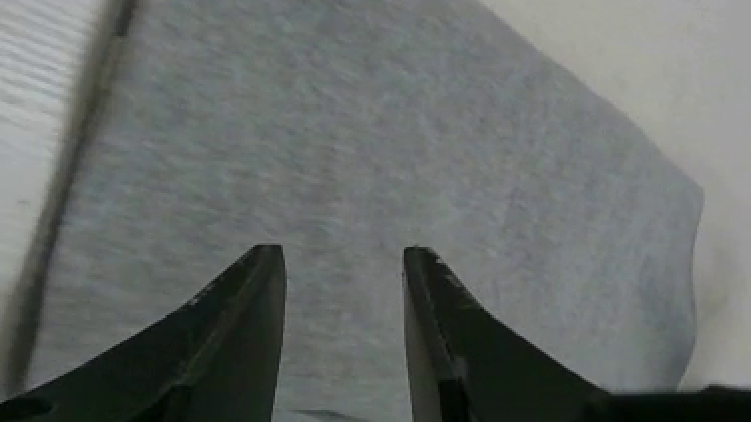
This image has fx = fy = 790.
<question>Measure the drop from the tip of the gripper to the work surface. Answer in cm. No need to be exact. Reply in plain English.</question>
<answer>The tips are 8 centimeters up.</answer>
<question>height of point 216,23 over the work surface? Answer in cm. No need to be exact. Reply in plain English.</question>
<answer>Its height is 0 centimeters.</answer>
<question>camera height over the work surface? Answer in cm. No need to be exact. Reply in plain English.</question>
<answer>The camera is at 19 centimeters.</answer>
